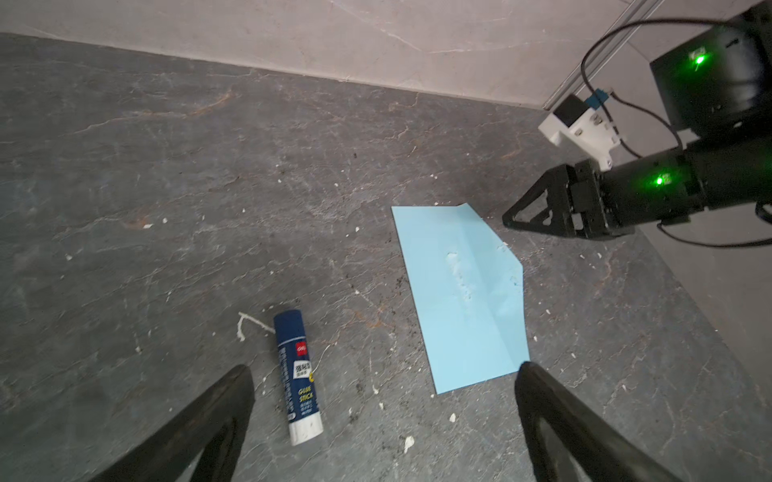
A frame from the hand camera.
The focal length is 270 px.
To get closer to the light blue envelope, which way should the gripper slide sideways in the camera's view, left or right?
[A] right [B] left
A
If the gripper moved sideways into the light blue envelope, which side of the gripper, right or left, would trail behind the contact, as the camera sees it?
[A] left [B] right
A
